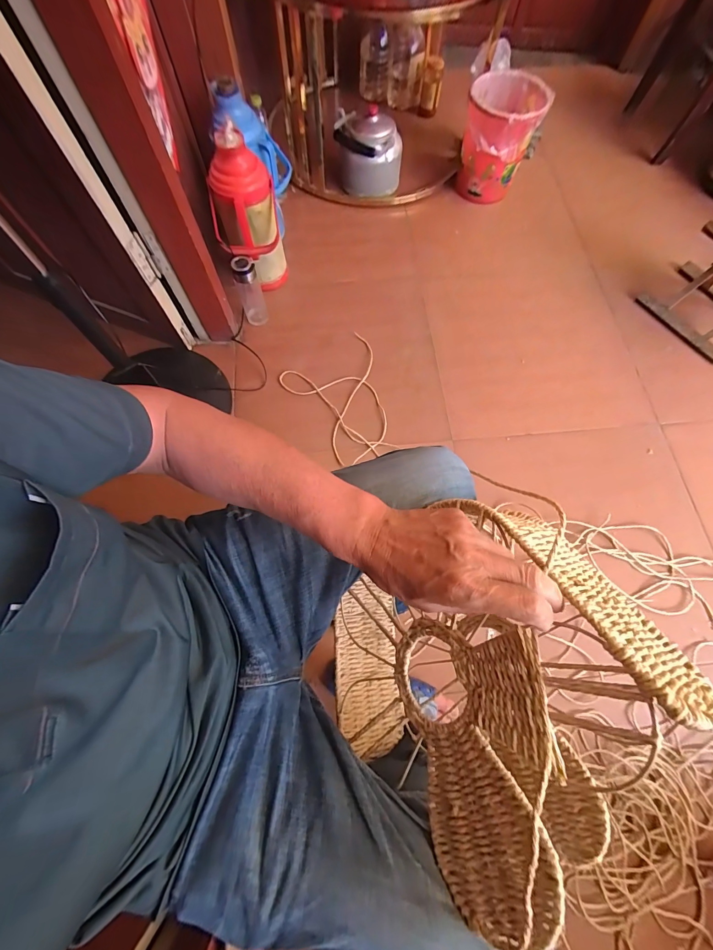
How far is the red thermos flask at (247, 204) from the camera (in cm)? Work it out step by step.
Opposite edges: (236, 128), (261, 287)
Real span ≈ 44.5 cm
Span in the image = √((261 − 236)² + (287 − 128)²) = 161 px
Focal length ≈ 360 px
Distance from the camera = focal length × real span / span in the image = 360 × 44.5 / 161 = 99.5 cm
